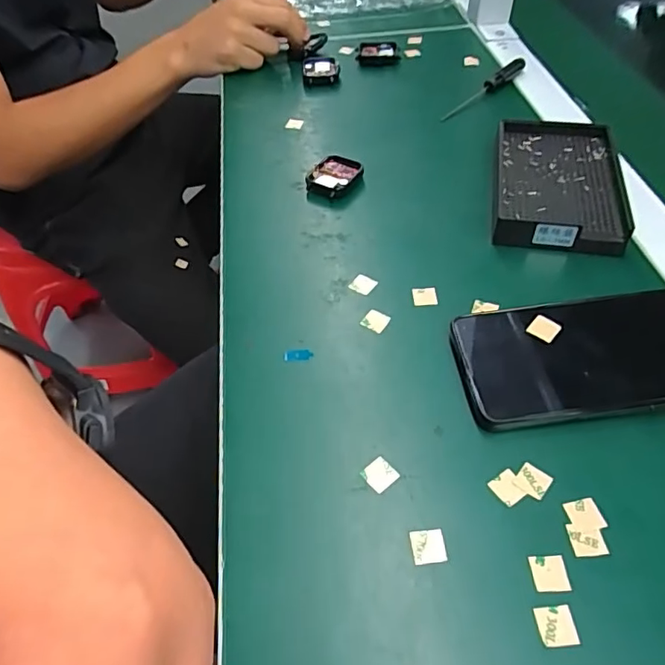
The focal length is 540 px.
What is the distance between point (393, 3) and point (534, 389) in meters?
0.599

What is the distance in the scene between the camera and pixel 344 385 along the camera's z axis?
318mm

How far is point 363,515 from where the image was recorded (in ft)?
0.876

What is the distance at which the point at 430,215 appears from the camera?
0.422 meters

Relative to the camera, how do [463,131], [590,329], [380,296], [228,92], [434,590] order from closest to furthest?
[434,590] < [590,329] < [380,296] < [463,131] < [228,92]

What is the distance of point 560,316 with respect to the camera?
1.076ft

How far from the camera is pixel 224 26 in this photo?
55.5cm

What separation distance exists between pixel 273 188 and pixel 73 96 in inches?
12.58

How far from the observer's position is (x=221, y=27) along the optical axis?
55.7 centimetres

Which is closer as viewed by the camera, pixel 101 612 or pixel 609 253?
pixel 101 612

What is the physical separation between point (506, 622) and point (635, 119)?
0.787 meters

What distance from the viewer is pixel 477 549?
9.99 inches

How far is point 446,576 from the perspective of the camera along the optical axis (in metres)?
0.247

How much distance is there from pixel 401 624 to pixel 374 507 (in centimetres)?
5.4

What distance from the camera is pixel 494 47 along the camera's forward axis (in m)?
0.608

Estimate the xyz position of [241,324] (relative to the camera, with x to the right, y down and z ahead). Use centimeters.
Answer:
(-6.0, -0.5, 34.9)

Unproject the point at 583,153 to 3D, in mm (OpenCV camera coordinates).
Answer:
(203, -145, 433)

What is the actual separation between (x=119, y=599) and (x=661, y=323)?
0.327m

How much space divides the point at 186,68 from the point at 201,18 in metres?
0.054

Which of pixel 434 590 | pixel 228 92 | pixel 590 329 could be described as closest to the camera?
pixel 434 590

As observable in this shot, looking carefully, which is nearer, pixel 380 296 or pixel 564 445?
pixel 564 445

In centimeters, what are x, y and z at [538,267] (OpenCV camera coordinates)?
(14.7, -4.7, 38.3)

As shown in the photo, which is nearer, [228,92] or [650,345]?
[650,345]
